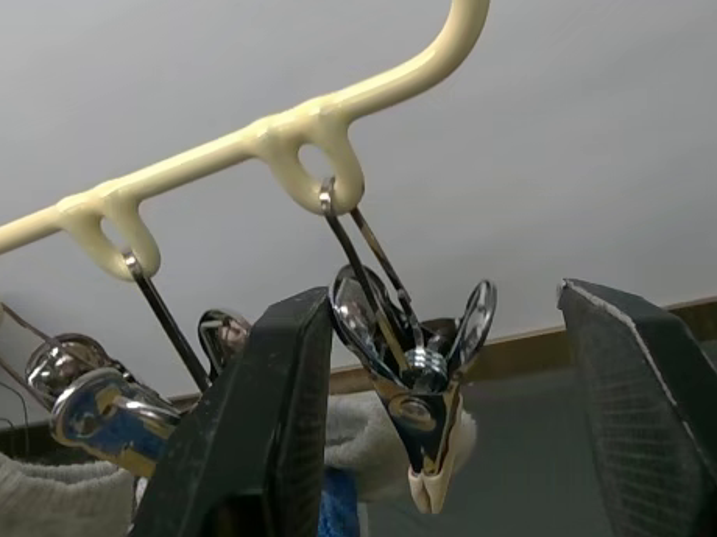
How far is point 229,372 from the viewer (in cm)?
7.7

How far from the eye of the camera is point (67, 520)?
167 millimetres

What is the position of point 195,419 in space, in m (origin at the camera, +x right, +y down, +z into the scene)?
(-0.018, 0.017, 0.071)

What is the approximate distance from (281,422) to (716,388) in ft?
0.16

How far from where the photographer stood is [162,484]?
2.55 inches

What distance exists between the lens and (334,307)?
0.331ft

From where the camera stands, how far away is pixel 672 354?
72 mm

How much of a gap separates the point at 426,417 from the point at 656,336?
2.13 inches

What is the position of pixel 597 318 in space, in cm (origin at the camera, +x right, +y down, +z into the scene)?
(3.6, 0.8, 9.0)

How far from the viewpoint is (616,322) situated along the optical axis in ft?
0.27

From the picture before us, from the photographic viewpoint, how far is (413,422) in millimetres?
121

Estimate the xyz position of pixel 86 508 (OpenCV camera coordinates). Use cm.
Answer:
(-7.2, 6.3, 16.9)

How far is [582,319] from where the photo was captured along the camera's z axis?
0.316 ft

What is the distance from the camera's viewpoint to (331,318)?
0.10m
